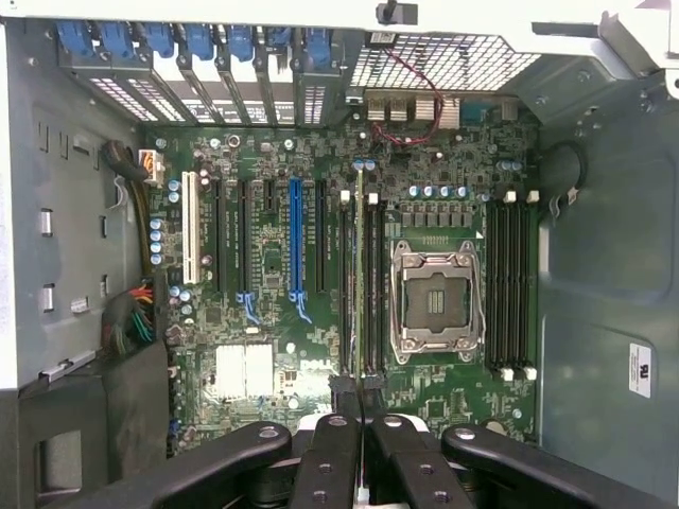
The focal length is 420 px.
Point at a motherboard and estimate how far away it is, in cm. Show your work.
Location: (326, 253)
Opposite edges: (169, 286), (534, 273)
Size in pixels = sqrt((534 - 169)^2 + (286 - 273)^2) = 365 px
Actual size: about 30.3 cm
Distance from the camera = focal length * actual size / size in pixels = 420 * 30.3 / 365 = 34.9 cm
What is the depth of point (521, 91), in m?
0.30
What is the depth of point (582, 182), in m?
0.30
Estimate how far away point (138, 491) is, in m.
0.07
